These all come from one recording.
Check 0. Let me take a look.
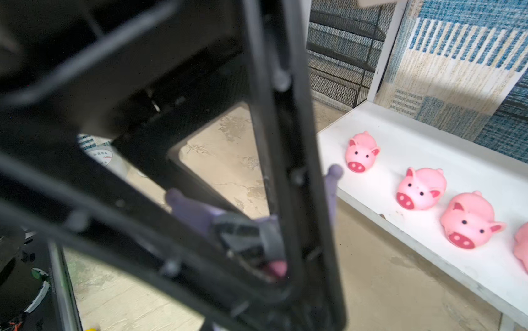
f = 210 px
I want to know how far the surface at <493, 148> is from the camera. approximately 46.6 cm
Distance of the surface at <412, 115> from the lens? approximately 55.5 cm
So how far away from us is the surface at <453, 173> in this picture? approximately 23.3 cm
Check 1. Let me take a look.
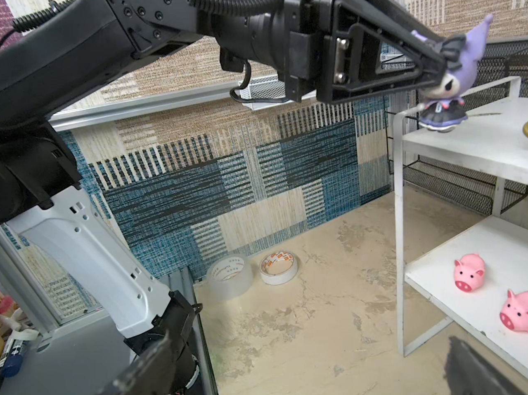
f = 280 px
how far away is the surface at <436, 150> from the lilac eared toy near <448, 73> approximately 9.4 cm
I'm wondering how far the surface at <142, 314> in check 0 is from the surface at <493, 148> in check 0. approximately 73.2 cm
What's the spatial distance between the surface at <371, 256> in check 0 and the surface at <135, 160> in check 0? approximately 36.4 cm
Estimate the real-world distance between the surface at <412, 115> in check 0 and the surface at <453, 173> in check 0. approximately 39.5 cm
